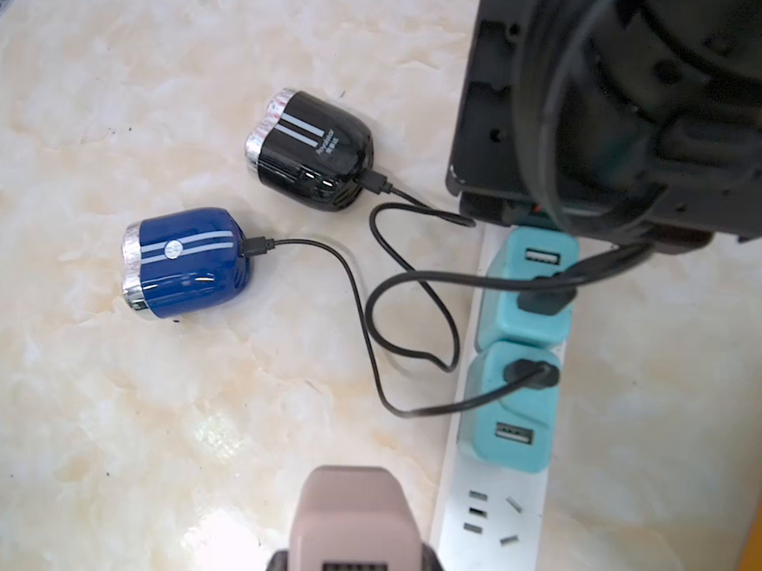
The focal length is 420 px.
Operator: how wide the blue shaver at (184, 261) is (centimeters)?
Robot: I'd put it at 6.6 cm.
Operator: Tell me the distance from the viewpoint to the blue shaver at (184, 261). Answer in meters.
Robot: I'd estimate 0.228 m.
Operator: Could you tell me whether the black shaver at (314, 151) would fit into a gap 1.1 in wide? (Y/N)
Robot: N
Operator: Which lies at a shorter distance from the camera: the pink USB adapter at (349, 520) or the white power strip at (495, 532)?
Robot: It looks like the pink USB adapter is nearer.
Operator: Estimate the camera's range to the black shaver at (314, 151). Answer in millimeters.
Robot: The camera is 231 mm from the black shaver at (314, 151).
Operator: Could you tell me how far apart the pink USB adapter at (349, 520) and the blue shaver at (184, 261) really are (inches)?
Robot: approx 7.3 in
